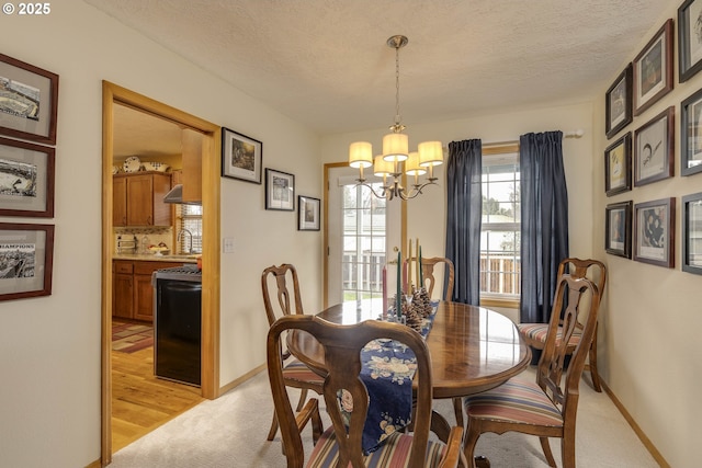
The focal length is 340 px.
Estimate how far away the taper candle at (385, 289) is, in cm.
172.9
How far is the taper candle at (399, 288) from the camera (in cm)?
162.5
